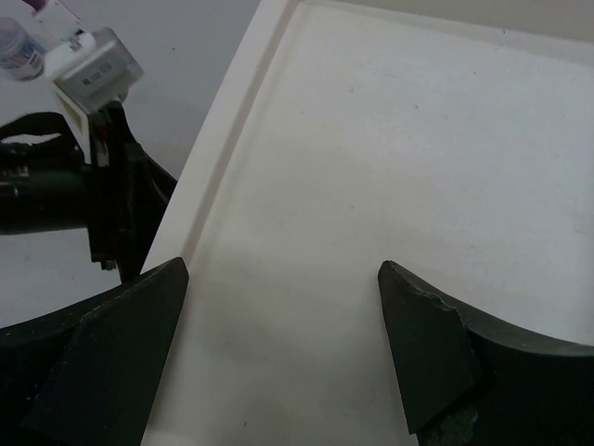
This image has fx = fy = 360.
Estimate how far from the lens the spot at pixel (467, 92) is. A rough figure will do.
7 inches.
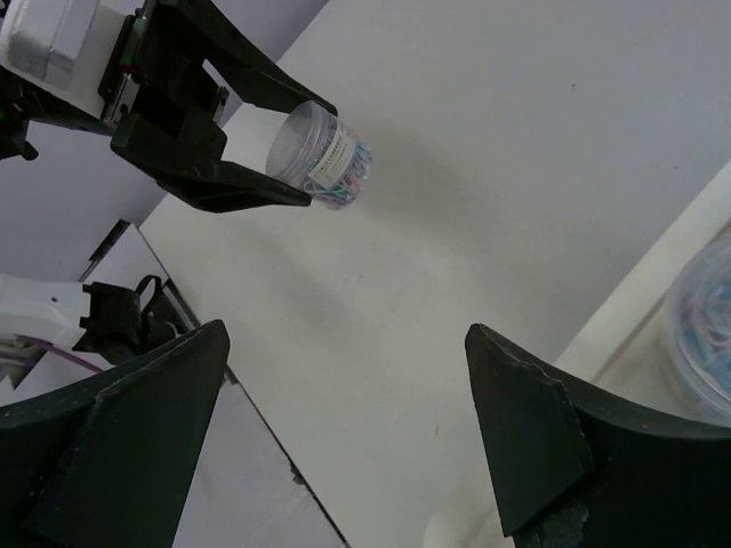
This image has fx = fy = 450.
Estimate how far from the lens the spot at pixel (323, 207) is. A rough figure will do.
24 inches.
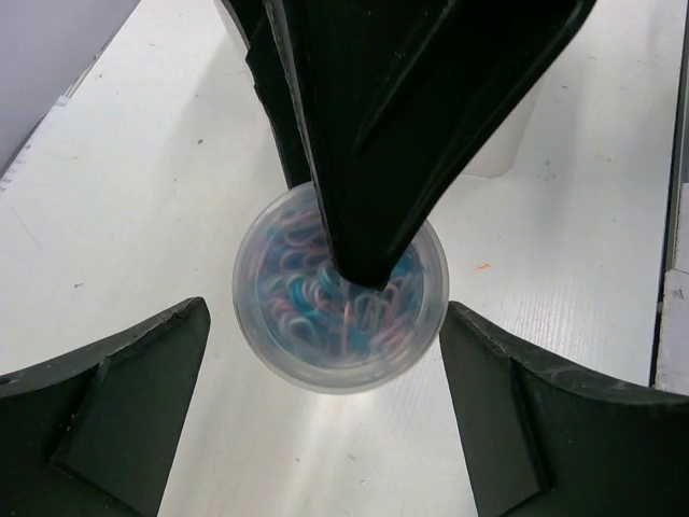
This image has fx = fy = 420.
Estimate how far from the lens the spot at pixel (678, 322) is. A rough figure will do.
13 inches.
